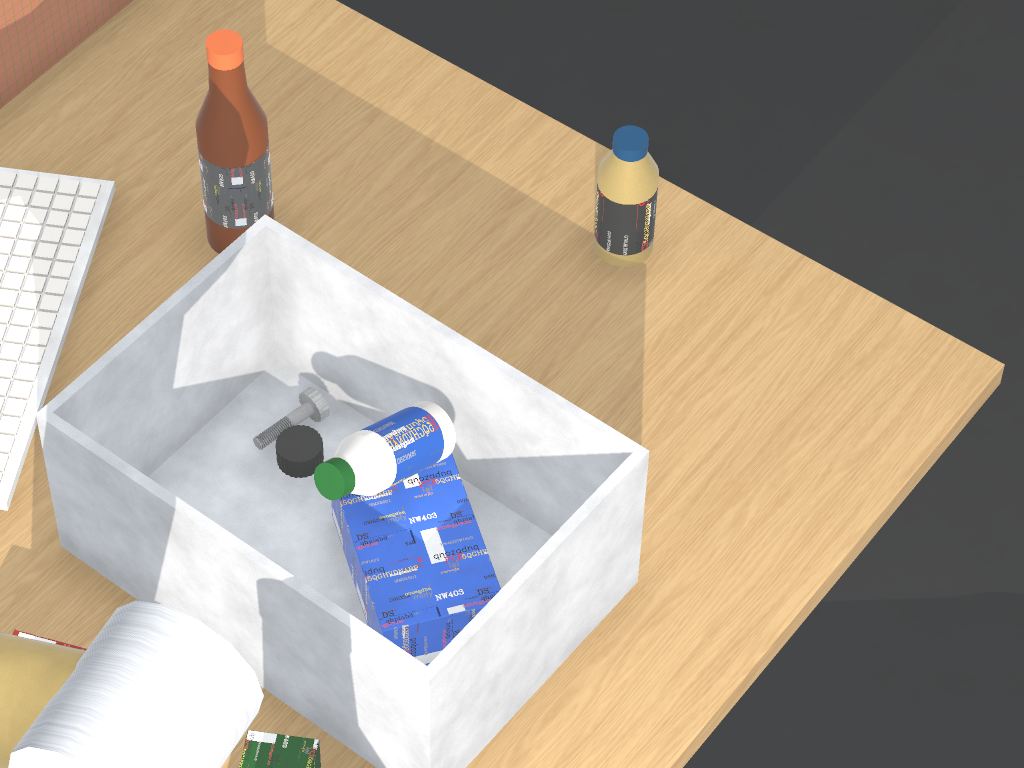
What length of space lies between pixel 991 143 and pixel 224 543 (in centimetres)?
179.0

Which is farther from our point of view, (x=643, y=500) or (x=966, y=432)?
(x=966, y=432)

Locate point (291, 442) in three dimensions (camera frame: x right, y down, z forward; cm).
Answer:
(-17.9, 4.7, 224.4)

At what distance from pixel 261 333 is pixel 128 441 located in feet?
0.521

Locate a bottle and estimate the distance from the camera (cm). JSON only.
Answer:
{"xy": [232, 146], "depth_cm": 229.1}

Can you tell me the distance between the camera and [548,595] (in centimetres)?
204.0

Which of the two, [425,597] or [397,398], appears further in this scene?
[397,398]

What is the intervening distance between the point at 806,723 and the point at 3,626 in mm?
1108

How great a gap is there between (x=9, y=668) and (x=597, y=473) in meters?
0.660

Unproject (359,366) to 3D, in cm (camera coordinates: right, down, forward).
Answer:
(-12.4, -1.4, 224.2)

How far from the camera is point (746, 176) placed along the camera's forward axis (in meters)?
3.493

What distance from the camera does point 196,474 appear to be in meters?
2.249

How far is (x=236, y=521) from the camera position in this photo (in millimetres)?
2219

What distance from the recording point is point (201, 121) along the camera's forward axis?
2.295 meters

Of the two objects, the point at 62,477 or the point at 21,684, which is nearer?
the point at 21,684

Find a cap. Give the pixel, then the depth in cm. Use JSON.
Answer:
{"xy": [299, 451], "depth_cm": 223.8}

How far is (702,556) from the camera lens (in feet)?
7.246

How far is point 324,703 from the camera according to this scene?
81.44 inches

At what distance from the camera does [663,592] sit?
218.6 cm
